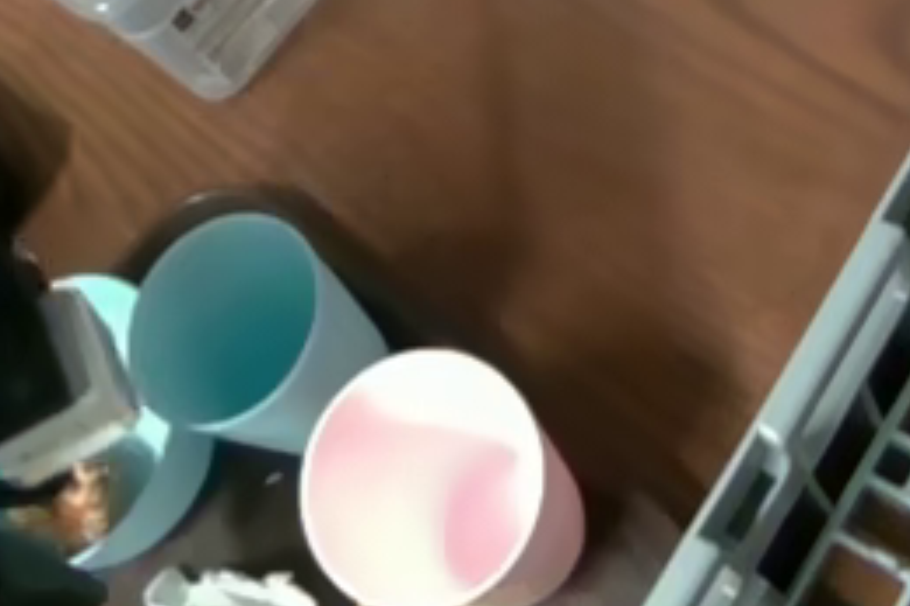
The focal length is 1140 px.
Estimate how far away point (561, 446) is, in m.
0.41
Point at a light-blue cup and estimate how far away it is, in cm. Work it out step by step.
Location: (253, 331)
Endpoints: (171, 423), (317, 253)
Size in the image = sqrt((317 - 171)^2 + (423 - 253)^2) = 224 px
Physical size ≈ 7.4 cm
Depth = focal length * physical size / size in the image = 1140 * 7.4 / 224 = 37.7 cm
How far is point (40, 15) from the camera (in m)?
0.63
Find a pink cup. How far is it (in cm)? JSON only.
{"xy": [439, 506], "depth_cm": 36.9}
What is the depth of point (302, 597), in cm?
39.3
